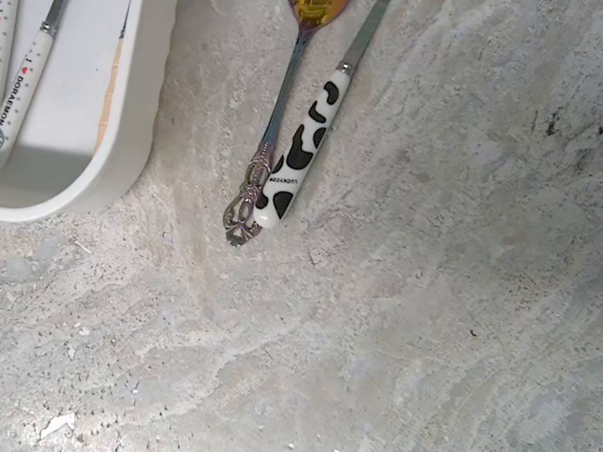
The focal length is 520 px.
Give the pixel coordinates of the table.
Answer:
[594, 295]

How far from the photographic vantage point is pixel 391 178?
0.861 ft

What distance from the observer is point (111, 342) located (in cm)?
26.8

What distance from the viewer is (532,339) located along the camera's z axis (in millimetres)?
253

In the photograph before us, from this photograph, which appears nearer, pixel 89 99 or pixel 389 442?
pixel 389 442

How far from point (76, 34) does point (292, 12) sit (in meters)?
0.12

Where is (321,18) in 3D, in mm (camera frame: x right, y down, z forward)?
(8, -98, 264)

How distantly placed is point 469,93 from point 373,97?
0.144 feet

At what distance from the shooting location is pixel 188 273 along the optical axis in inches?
10.52

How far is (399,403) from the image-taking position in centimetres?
25.6

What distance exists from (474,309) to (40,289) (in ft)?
0.72

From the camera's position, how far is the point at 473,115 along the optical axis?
26.2cm

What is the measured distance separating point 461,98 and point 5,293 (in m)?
0.26

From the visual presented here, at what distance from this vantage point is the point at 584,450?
24.8 centimetres

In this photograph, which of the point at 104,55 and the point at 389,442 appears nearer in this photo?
the point at 389,442

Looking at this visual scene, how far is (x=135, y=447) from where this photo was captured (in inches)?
10.38

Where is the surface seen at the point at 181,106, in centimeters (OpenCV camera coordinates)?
(-6.6, -6.1, 27.4)
